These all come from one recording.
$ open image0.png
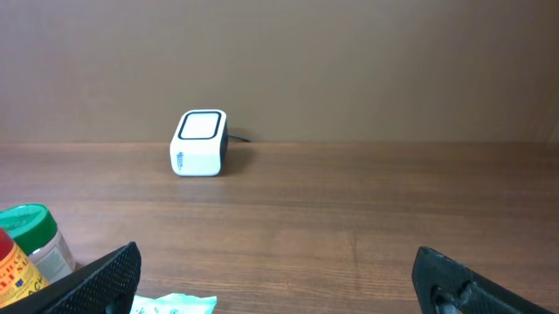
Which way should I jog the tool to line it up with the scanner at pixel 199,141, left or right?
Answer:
Left
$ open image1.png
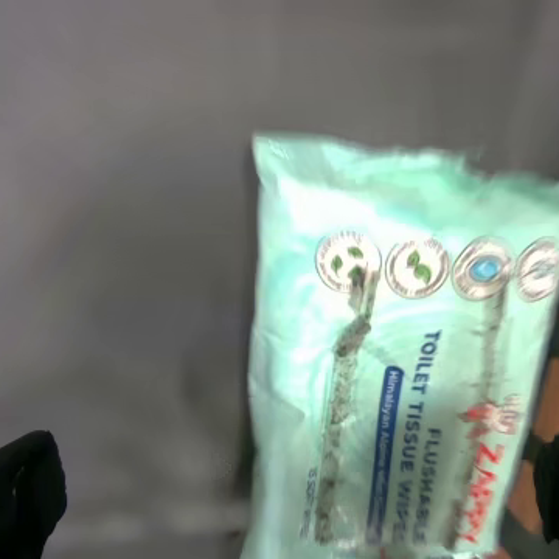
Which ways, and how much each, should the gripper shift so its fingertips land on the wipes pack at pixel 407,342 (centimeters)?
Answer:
Right: 2.6 cm, up: 0.5 cm, forward: 3.3 cm
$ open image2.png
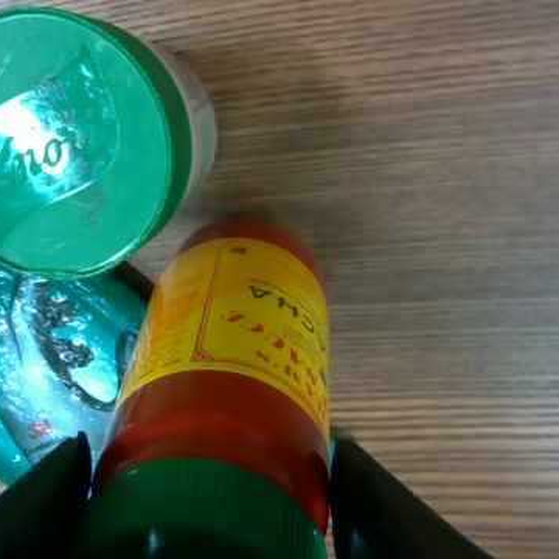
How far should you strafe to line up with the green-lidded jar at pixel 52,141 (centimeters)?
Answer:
Left: 3.9 cm
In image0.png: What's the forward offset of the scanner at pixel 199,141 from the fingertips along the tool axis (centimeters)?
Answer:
About 39.5 cm
